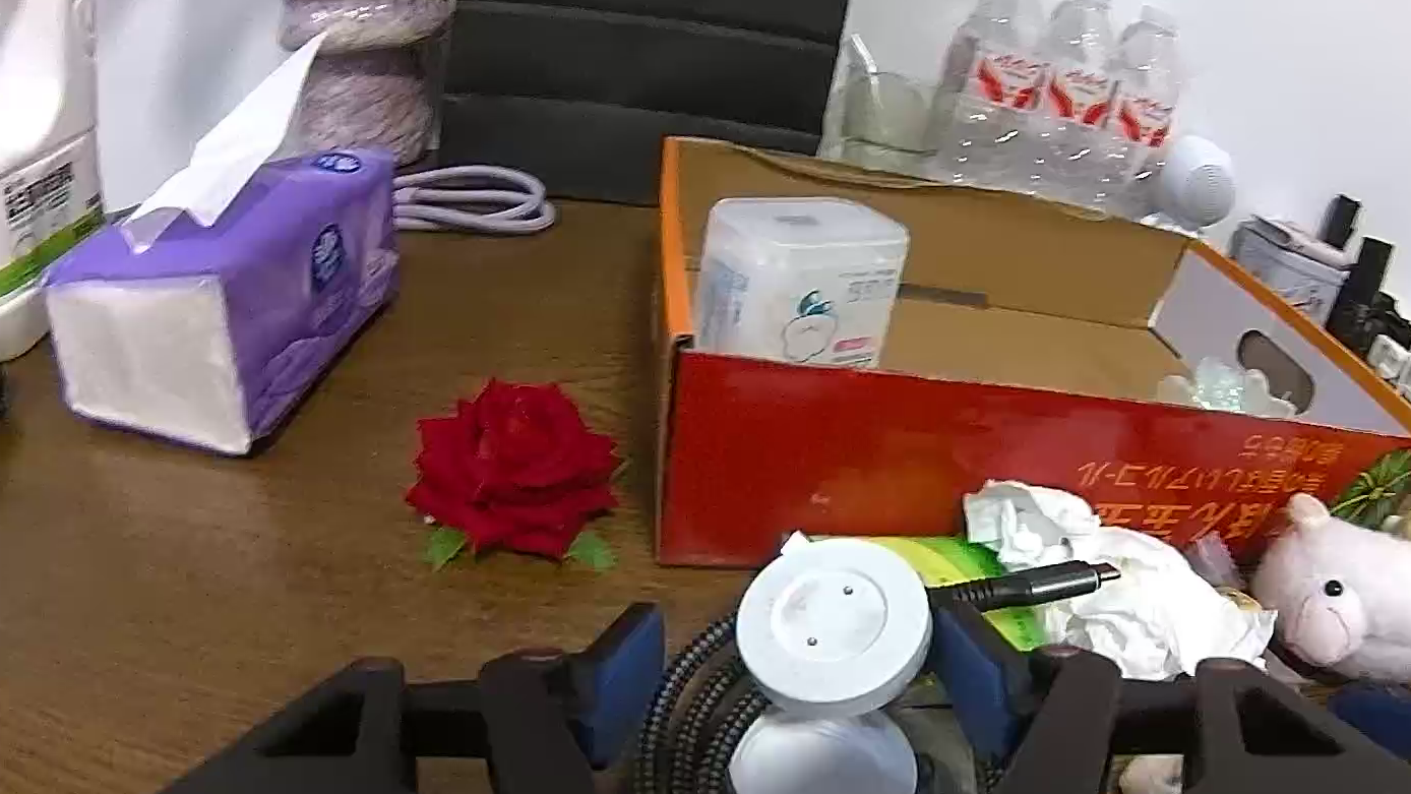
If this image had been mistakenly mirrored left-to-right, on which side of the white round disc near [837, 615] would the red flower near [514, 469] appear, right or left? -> right
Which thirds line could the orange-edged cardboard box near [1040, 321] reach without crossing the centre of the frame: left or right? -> right
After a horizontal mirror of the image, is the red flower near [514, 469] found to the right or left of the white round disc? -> right
